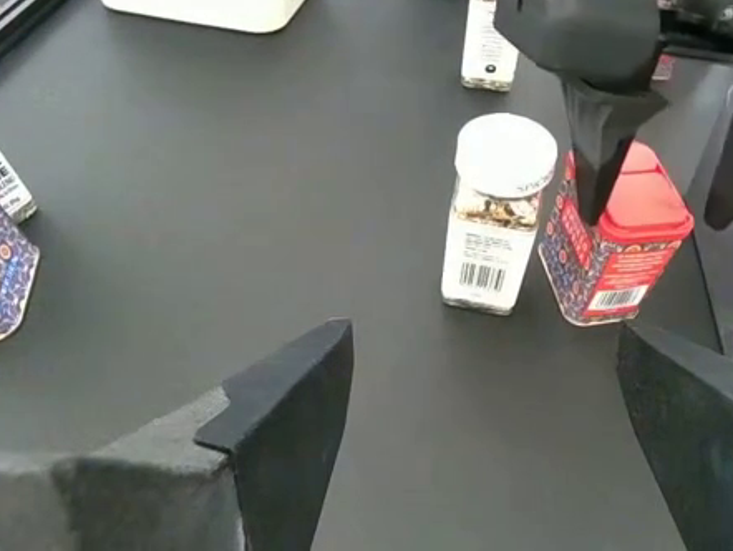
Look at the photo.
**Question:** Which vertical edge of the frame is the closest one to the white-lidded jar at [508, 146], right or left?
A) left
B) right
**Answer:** B) right

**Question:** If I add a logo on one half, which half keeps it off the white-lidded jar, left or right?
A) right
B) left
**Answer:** B) left

